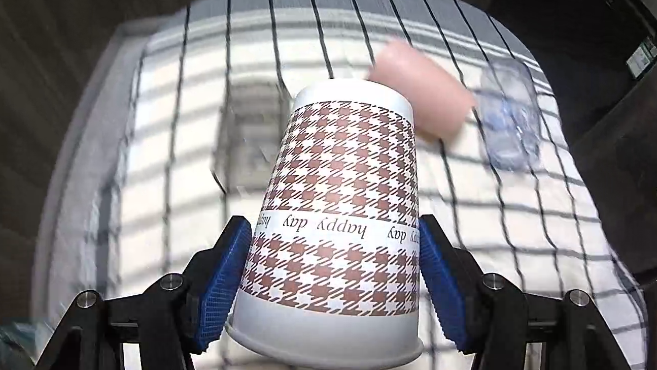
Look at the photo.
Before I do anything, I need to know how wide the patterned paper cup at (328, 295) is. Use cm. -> 5.3 centimeters
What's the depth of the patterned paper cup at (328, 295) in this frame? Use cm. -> 7.6 centimeters
